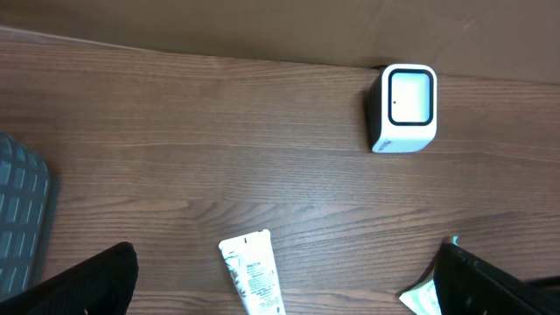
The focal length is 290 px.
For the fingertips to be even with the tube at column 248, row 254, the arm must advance 21.6 cm.
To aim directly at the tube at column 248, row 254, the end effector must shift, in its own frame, down.
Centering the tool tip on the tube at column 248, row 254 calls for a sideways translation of 4.4 cm left.
